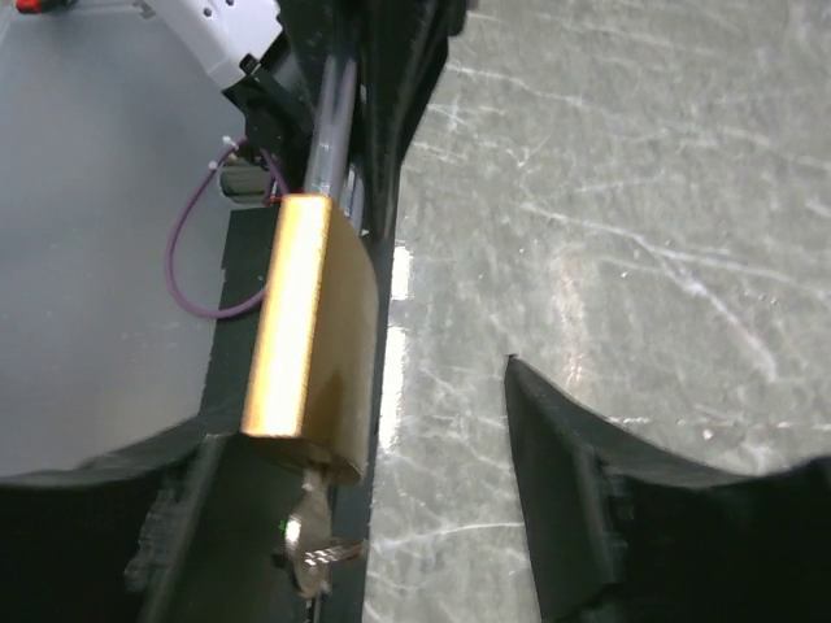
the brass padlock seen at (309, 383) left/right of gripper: Left.
